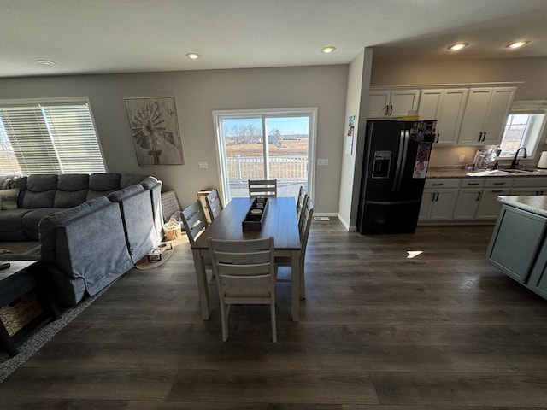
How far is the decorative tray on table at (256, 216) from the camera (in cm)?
211.3
